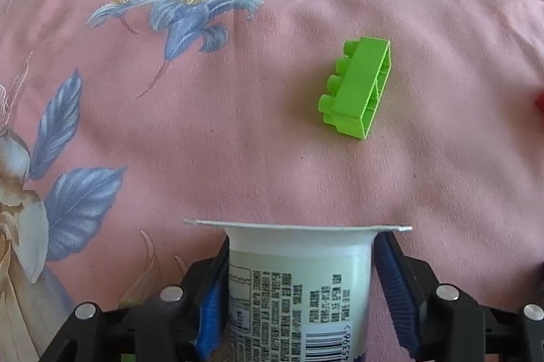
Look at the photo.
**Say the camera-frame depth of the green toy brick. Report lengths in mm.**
126 millimeters from the camera.

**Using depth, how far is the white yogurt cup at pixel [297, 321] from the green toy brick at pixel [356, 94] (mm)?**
About 90 millimeters, straight-line.

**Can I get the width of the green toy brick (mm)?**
Approximately 25 millimeters.

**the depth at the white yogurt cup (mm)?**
Roughly 73 millimeters.

